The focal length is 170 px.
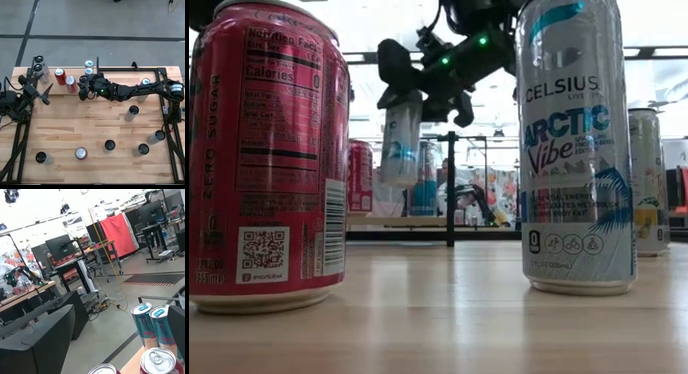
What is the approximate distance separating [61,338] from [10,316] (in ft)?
10.973

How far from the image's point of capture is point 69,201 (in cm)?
498.8

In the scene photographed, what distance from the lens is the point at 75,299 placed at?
105.04 inches

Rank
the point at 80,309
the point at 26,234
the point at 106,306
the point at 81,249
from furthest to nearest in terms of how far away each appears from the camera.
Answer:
the point at 26,234
the point at 81,249
the point at 106,306
the point at 80,309

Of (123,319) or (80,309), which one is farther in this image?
(80,309)

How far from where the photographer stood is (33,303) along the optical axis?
301.1cm

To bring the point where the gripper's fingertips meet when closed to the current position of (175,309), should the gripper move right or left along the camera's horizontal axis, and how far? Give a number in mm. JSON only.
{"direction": "right", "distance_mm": 30}

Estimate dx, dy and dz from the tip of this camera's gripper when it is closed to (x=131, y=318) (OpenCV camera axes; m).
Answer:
(0.534, 0.502, 2.218)

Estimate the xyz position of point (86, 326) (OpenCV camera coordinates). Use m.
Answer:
(-0.090, 0.715, 2.659)

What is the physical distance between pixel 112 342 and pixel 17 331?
1.627m

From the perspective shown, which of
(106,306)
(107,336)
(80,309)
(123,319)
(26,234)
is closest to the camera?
(107,336)

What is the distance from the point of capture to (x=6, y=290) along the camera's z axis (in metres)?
2.836

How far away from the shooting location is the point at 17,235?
450.8 cm

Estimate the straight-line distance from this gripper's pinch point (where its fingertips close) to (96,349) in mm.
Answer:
2055

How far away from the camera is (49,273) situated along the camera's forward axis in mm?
3408

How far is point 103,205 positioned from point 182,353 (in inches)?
222.07

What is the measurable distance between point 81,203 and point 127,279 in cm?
281.8

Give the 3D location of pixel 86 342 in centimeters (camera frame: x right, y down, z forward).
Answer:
(-8.4, 81.5, 225.0)

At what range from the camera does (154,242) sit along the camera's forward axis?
448.2 cm

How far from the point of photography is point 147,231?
4032 millimetres

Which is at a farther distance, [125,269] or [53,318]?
[125,269]

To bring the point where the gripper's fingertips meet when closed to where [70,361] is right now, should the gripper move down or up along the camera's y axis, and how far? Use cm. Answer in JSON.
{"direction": "down", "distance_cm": 93.7}

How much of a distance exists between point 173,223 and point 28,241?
12.635 feet

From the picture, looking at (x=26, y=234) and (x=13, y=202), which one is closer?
(x=13, y=202)

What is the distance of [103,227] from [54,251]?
8.708 feet

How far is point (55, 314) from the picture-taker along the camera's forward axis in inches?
3.54

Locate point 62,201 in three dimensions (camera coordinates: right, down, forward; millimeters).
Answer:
(-869, -2333, 4948)
